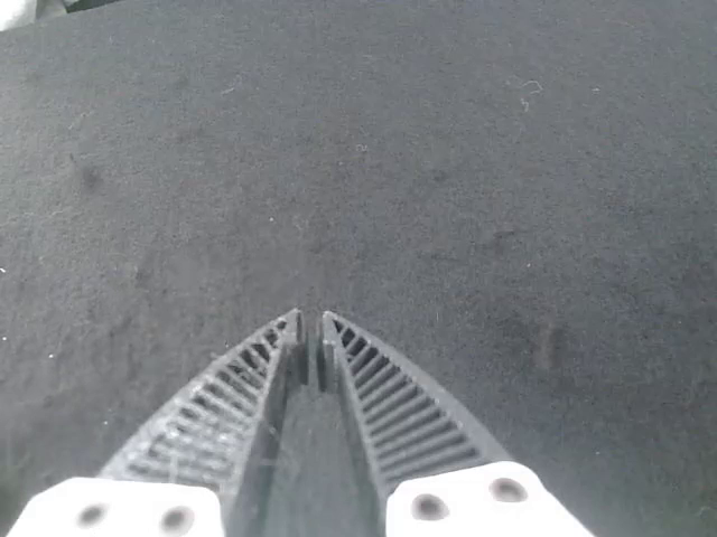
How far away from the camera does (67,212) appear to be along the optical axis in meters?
0.273

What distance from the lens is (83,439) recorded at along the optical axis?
214mm

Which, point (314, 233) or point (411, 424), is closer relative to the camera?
point (411, 424)

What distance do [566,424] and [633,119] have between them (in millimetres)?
155

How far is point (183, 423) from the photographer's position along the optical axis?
96 mm

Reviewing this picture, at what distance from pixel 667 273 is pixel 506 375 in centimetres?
8.1

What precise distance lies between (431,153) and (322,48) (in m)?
0.104

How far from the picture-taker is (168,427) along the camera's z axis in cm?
9.5

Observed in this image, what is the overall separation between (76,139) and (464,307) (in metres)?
0.242

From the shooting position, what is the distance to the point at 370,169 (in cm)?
25.9

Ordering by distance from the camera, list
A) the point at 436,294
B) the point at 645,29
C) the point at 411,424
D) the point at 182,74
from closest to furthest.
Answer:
the point at 411,424
the point at 436,294
the point at 645,29
the point at 182,74

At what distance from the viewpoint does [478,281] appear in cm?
22.3

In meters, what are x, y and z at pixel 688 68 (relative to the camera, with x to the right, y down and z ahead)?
(0.172, -0.099, 0.260)

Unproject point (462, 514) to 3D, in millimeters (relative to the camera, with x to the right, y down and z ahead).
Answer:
(16, 38, 76)

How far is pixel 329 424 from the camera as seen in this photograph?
0.202 metres

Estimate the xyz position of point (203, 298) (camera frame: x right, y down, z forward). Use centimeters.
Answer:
(-6.9, 1.7, 23.7)

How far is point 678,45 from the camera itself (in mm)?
268

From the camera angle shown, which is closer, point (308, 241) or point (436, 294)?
point (436, 294)

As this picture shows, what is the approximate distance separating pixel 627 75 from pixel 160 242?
0.832ft

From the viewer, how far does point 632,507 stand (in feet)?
0.575

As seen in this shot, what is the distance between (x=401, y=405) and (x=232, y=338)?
0.136 m

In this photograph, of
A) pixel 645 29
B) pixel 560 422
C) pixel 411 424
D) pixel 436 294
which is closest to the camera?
pixel 411 424

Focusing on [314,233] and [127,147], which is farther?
[127,147]
